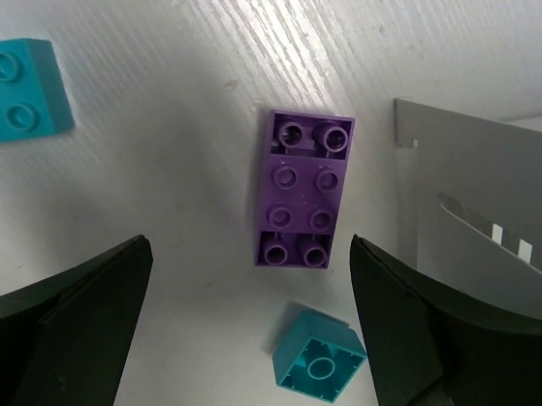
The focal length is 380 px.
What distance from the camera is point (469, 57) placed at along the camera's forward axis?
155mm

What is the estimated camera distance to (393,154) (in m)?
0.166

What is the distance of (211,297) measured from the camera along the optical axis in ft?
0.593

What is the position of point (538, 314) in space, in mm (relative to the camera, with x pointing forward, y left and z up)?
(98, -70, -29)

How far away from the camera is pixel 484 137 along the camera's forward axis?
0.107 m

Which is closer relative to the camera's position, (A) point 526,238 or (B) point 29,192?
(A) point 526,238

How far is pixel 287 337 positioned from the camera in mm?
188

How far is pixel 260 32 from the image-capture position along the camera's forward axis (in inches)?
5.58

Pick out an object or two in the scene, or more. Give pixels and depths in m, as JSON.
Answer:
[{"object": "mid-frame purple brick", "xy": [302, 189], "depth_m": 0.146}]

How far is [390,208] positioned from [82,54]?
142mm

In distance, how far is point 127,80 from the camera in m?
0.142

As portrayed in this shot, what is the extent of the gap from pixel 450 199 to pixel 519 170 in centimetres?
4.1

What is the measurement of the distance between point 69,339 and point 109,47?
0.337ft

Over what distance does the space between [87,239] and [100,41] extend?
0.081 m

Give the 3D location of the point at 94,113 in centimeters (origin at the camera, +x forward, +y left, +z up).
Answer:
(14.5, 6.8, 3.4)

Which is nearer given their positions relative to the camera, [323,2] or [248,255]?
[323,2]

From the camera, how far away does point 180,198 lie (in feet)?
0.529
